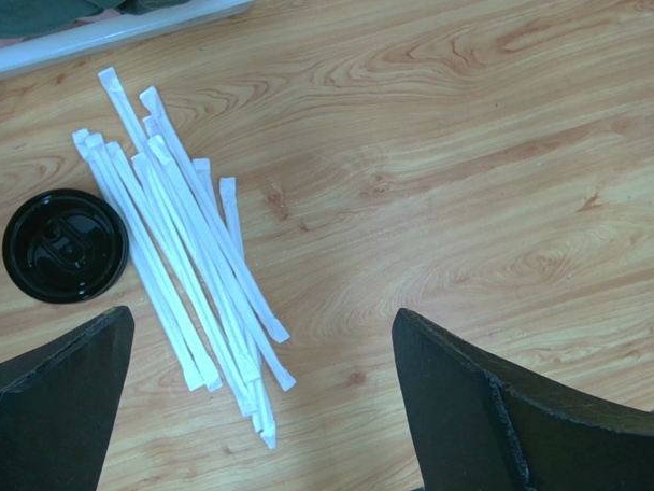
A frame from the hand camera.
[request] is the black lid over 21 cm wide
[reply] no
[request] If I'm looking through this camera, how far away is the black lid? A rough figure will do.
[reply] 38 cm
